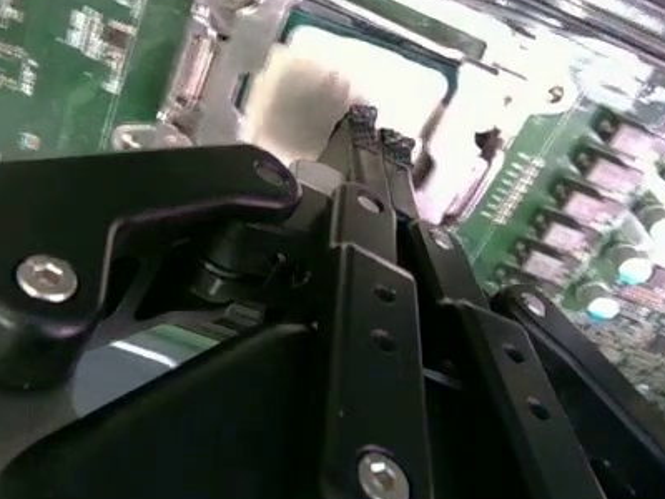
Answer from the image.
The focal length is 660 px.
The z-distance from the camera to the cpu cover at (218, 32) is 0.151 m.
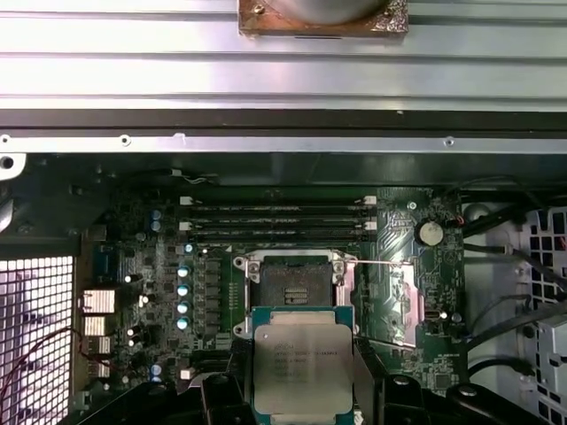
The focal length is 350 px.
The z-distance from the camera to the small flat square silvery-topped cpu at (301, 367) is 0.151 m.
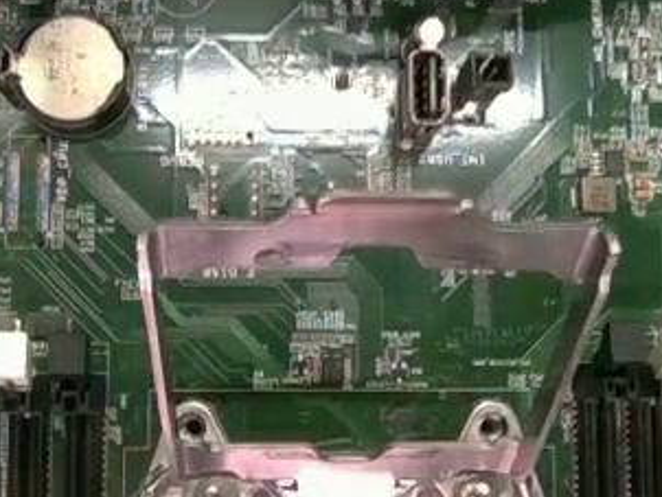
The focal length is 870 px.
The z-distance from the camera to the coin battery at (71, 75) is 0.161 m.
